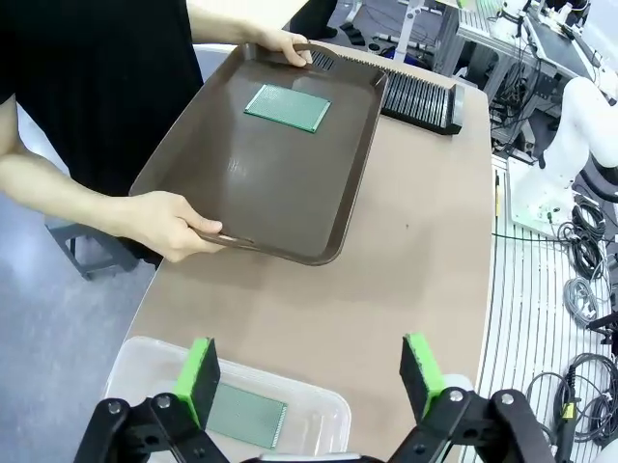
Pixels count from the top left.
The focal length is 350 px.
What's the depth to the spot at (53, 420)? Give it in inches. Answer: 43.3
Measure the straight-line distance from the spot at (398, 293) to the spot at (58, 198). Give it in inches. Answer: 21.8
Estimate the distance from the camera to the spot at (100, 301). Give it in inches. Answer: 54.6
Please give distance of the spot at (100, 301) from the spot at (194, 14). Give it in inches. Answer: 52.5
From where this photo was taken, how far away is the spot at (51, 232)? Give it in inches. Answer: 43.9
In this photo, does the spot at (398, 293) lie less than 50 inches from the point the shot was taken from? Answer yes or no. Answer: Yes.
